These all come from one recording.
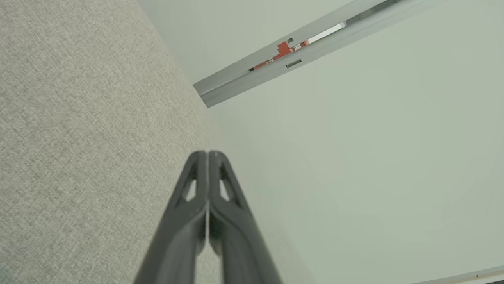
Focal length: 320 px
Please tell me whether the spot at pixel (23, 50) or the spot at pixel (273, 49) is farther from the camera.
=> spot at pixel (273, 49)
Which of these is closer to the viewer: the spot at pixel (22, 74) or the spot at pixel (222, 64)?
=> spot at pixel (22, 74)
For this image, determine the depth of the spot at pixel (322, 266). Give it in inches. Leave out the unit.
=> 46.2
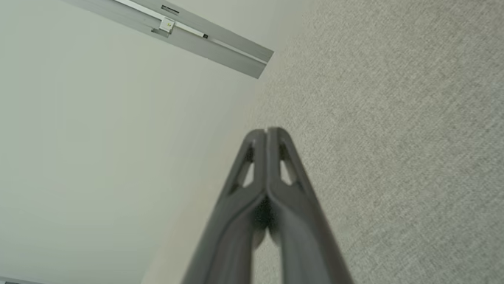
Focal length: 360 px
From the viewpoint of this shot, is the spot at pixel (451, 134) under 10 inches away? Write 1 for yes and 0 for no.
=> 1
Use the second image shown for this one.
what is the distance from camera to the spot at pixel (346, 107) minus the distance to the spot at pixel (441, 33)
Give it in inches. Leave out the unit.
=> 2.3
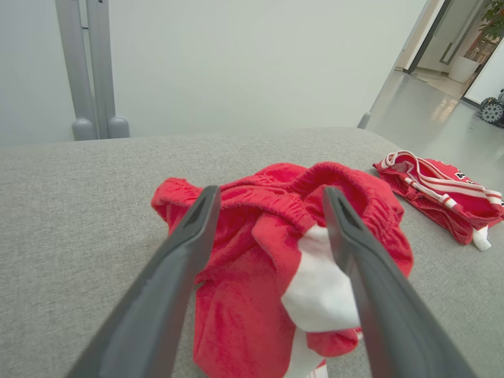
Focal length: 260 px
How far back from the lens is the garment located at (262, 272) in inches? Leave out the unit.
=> 5.3
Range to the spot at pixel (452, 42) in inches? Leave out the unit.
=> 138.8
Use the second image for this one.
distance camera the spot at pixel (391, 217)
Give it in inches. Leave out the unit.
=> 7.7
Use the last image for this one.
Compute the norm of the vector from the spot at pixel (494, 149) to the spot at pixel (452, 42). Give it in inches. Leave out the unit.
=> 83.9
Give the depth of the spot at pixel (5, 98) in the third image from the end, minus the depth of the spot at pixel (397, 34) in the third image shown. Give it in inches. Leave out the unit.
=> -27.1
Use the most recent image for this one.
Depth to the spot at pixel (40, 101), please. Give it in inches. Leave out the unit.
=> 19.4
